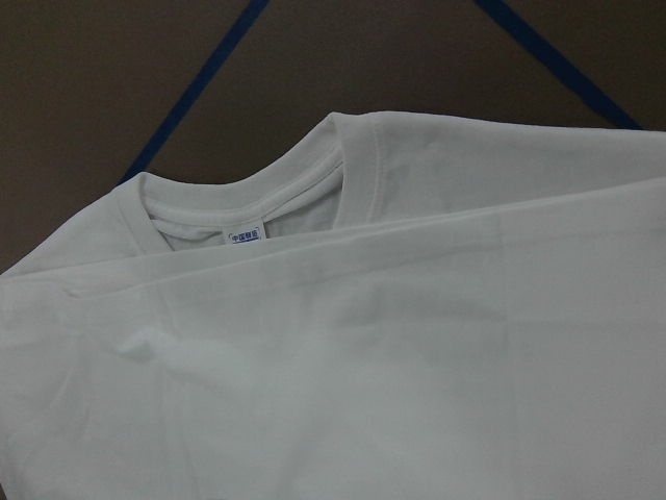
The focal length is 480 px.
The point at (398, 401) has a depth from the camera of 302 mm.
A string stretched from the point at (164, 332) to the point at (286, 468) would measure 128 mm.
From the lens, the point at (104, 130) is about 341 mm away.
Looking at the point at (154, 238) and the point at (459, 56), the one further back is the point at (154, 238).
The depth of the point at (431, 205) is 285 mm.
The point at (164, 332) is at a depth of 346 mm.
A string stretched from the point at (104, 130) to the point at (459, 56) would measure 245 mm.
